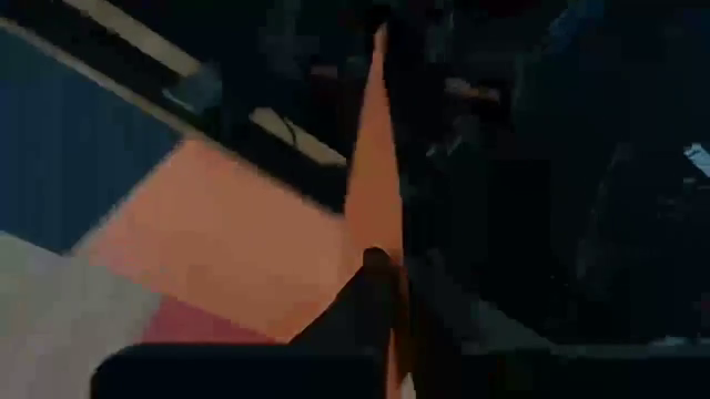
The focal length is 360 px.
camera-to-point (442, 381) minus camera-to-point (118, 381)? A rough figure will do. about 3 cm
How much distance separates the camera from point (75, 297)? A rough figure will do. about 27 cm
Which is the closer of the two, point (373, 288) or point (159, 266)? point (373, 288)
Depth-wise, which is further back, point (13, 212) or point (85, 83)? point (85, 83)
